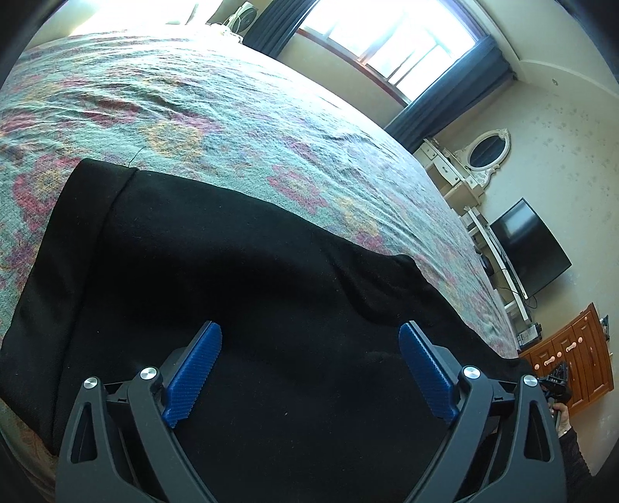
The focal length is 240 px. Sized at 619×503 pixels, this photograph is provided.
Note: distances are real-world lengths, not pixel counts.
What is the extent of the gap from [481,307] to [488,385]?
641mm

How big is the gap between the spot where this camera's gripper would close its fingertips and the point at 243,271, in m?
0.047

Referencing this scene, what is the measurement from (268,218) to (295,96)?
638 mm

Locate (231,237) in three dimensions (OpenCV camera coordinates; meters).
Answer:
(-0.046, -0.012, 0.132)

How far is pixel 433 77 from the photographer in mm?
2440

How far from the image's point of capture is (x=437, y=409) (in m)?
0.063

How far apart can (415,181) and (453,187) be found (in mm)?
1812

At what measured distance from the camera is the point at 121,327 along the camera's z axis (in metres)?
0.082

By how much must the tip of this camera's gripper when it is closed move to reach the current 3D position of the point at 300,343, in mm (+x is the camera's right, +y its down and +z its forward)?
(-6, 17, 9)

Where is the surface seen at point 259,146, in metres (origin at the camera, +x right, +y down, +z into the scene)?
(-0.068, -0.149, 0.284)

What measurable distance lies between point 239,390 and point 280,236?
102mm

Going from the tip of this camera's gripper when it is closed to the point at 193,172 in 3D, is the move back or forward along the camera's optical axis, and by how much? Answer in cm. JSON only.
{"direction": "forward", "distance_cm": 5.8}

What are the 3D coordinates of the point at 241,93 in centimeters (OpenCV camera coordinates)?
(-14.0, -33.9, 38.6)

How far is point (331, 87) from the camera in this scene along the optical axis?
263.9 cm

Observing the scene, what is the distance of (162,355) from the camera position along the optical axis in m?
0.090

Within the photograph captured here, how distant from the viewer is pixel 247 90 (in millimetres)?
415

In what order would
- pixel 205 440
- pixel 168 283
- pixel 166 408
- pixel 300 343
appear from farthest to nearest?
pixel 300 343, pixel 168 283, pixel 205 440, pixel 166 408

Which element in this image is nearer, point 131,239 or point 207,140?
point 131,239

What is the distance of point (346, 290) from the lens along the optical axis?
0.189m

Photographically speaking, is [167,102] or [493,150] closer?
[167,102]

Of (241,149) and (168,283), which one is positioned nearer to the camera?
(168,283)

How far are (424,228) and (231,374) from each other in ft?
1.798

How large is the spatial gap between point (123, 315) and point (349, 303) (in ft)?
0.524

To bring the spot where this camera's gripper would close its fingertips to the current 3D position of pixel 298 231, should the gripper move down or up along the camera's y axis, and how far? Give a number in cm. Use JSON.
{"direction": "up", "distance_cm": 5.5}

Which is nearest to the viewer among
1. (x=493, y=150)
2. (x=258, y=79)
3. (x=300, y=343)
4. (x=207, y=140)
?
(x=300, y=343)

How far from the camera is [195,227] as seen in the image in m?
0.119

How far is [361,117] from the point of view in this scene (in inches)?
48.00
